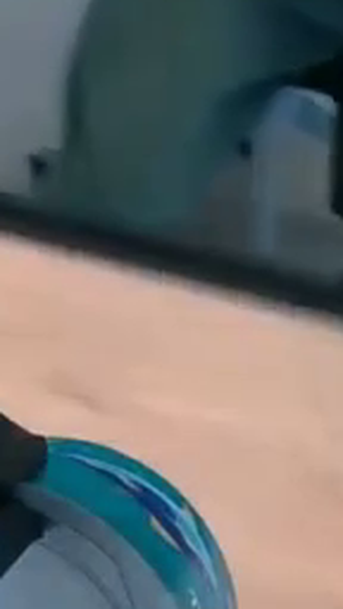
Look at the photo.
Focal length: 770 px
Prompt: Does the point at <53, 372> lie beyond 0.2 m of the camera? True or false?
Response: true

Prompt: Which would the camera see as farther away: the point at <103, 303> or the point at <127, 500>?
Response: the point at <103, 303>

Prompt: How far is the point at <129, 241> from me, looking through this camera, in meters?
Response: roughly 0.302 m

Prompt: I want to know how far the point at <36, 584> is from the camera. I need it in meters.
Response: roughly 0.124 m

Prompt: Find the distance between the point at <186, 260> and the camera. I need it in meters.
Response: roughly 0.301 m

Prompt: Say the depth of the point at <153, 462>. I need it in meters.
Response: roughly 0.263 m

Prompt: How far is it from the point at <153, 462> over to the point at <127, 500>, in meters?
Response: roughly 0.144 m

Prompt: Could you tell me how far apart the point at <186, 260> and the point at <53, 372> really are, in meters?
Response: roughly 0.068 m

